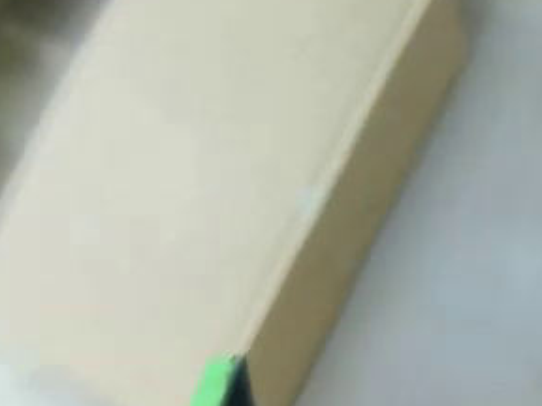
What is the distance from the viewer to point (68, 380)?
0.310 m

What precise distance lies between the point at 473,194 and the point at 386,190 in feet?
0.162

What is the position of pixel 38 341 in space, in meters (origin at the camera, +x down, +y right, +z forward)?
(0.061, -0.105, 0.288)

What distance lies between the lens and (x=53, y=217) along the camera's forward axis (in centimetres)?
29.2

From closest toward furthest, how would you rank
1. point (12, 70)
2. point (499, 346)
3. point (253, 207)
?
point (253, 207)
point (499, 346)
point (12, 70)

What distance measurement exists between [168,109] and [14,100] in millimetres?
265

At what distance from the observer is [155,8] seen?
295 millimetres

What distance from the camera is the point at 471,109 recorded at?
14.67 inches

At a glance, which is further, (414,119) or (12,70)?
(12,70)

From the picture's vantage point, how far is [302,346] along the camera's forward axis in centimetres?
34.1

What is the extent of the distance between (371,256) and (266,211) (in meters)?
0.113

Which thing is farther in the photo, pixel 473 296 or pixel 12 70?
pixel 12 70

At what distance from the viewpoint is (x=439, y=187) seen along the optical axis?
36.9cm

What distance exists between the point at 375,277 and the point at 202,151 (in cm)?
13.7

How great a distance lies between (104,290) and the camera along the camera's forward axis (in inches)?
11.27

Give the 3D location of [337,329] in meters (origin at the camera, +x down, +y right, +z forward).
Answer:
(0.071, 0.036, 0.373)

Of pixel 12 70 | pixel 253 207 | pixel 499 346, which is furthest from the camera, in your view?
pixel 12 70

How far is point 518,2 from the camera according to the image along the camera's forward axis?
14.87 inches

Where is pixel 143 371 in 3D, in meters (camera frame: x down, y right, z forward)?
(0.071, -0.055, 0.281)

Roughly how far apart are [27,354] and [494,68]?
29.9 centimetres

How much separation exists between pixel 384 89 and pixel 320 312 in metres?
0.122

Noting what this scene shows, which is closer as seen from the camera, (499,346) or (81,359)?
(81,359)

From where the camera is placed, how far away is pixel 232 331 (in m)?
0.279
